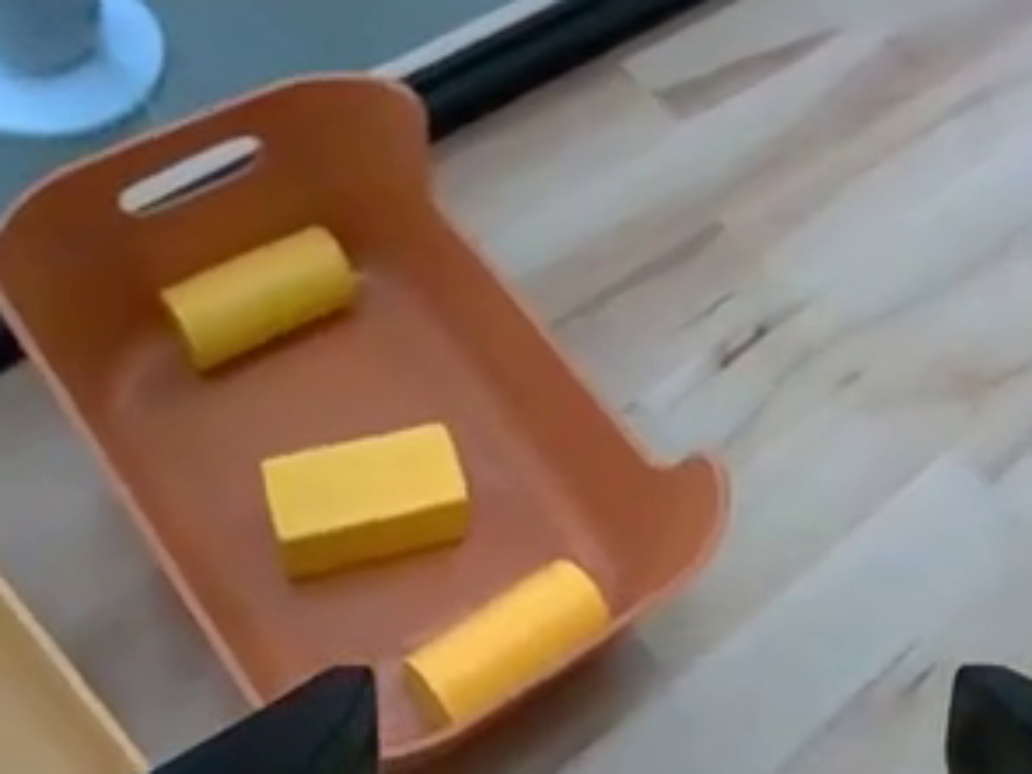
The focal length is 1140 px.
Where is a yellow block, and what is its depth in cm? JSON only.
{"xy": [362, 495], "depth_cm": 35.2}
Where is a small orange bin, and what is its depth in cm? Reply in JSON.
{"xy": [432, 351], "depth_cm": 40.7}
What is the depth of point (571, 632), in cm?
34.5
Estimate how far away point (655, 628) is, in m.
0.382
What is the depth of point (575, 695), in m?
0.368
